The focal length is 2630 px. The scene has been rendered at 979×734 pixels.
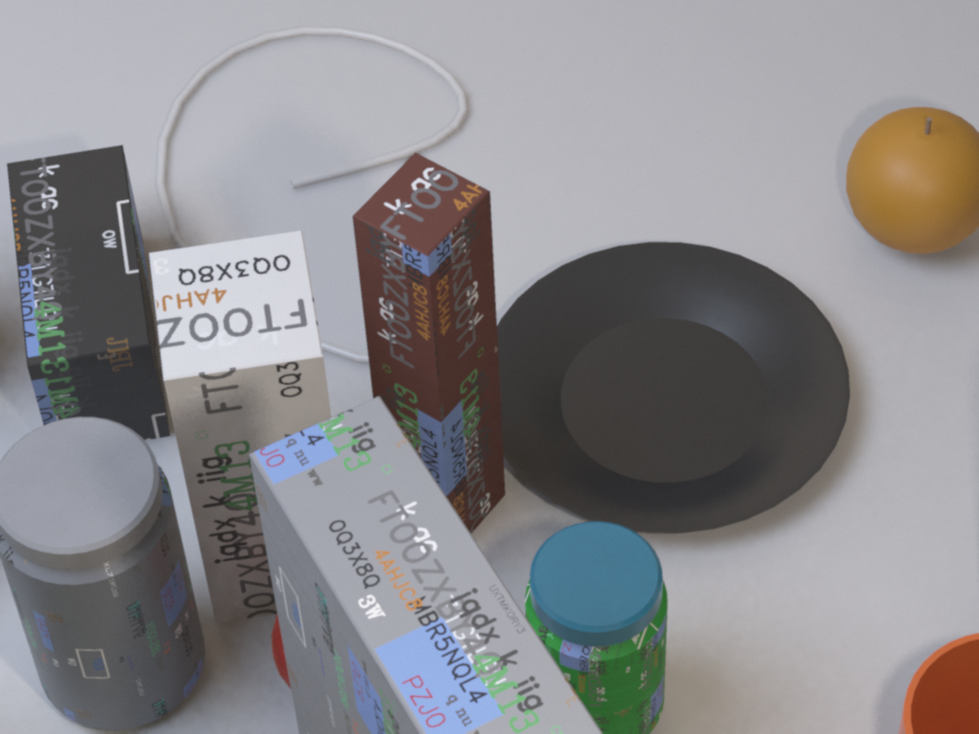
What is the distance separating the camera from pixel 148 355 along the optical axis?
1.236 metres

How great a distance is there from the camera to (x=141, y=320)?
1.240 m

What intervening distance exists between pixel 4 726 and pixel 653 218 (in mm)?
426

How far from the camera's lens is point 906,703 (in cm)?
108.4

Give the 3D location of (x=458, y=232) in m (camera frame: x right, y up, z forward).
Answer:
(-0.013, 0.055, 1.081)

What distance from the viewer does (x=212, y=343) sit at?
1.084 m

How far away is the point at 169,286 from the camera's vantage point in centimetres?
110.4

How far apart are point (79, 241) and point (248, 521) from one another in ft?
0.634

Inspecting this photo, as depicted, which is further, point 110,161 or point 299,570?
point 110,161

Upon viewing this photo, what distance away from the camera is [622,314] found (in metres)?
1.318

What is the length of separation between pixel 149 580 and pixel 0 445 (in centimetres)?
21.1

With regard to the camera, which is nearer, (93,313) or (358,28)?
(93,313)

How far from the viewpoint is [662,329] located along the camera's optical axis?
4.310ft

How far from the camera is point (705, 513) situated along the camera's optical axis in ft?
4.039

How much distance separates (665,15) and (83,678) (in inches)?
20.86

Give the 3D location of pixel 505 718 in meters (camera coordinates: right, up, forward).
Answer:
(0.005, -0.112, 0.839)

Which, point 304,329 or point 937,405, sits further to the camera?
point 937,405

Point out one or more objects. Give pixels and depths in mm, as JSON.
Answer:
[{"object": "plate", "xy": [668, 386], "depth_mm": 1291}, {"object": "box", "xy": [86, 291], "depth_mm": 1252}]
